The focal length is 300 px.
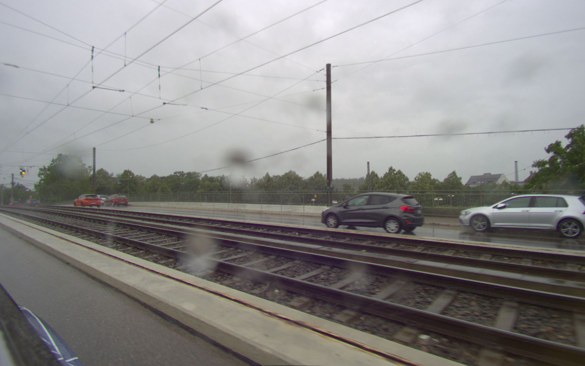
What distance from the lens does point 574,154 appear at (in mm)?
18426

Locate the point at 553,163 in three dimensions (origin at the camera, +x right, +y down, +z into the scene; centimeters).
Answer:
(1664, -114, 1904)

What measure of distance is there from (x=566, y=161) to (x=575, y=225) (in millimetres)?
11373

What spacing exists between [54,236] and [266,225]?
6879 mm

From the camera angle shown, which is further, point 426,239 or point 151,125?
point 151,125

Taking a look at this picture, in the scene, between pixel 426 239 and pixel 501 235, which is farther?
pixel 501 235

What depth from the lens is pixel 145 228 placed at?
10403mm

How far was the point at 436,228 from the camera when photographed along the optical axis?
9.68 m

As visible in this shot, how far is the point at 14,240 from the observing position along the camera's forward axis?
32.5 feet

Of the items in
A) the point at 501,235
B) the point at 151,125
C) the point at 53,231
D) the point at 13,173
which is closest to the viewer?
the point at 53,231

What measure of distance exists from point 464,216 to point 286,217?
1119 centimetres

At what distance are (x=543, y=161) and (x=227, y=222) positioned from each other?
22.2 metres

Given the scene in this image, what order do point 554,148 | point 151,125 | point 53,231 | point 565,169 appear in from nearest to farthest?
point 53,231 → point 565,169 → point 554,148 → point 151,125

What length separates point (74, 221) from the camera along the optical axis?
15.3m

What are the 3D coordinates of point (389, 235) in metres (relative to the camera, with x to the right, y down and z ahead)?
(2.94, 1.52, 8.82)

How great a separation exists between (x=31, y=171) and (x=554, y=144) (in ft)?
281

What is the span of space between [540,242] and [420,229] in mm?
4580

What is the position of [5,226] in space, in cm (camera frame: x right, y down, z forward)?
(-1157, 178, 1246)

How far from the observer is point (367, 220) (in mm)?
11174

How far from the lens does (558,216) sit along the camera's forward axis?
34.0 feet

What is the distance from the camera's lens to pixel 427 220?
1012 centimetres

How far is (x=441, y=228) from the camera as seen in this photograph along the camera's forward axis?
964 centimetres

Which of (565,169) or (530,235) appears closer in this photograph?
(530,235)
